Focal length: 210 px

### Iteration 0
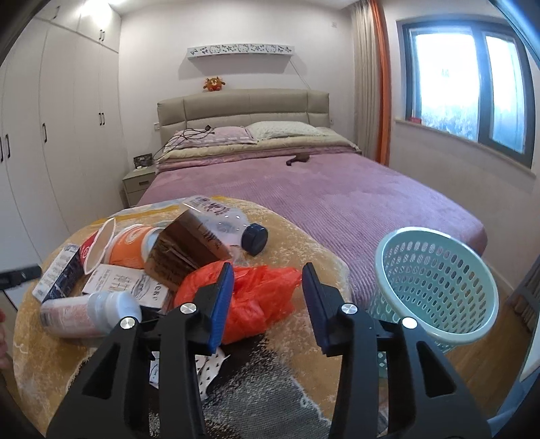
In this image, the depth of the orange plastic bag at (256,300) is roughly 16.8 cm.

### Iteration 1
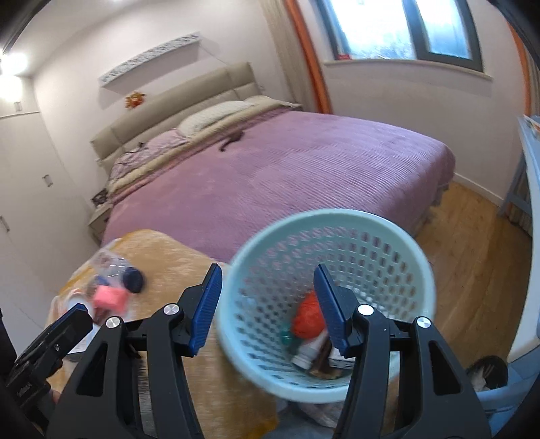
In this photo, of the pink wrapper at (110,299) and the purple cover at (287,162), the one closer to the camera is the pink wrapper.
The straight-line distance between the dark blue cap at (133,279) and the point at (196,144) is 142.0 cm.

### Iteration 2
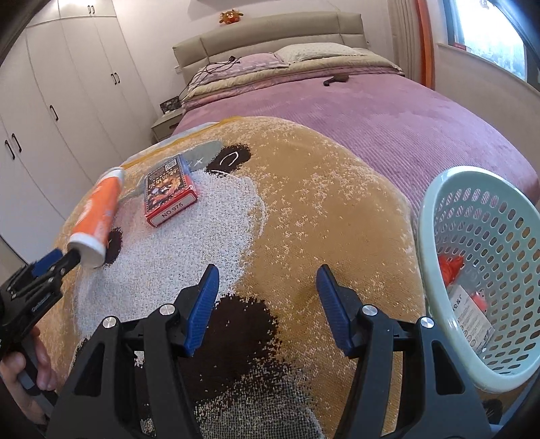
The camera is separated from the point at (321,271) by 10.8 cm.
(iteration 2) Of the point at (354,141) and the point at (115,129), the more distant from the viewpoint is the point at (115,129).
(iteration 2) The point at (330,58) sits 115.6 cm from the camera.
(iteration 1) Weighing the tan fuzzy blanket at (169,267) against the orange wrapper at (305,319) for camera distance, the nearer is the tan fuzzy blanket.
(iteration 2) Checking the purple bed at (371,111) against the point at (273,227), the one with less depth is the point at (273,227).
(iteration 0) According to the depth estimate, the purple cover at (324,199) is 89.1 cm from the camera.
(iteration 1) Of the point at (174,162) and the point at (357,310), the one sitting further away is the point at (174,162).
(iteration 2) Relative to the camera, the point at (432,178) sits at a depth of 39.9 cm.
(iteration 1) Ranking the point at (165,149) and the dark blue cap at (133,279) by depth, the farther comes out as the point at (165,149).
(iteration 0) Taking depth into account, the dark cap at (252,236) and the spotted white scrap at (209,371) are 17.2 cm apart.
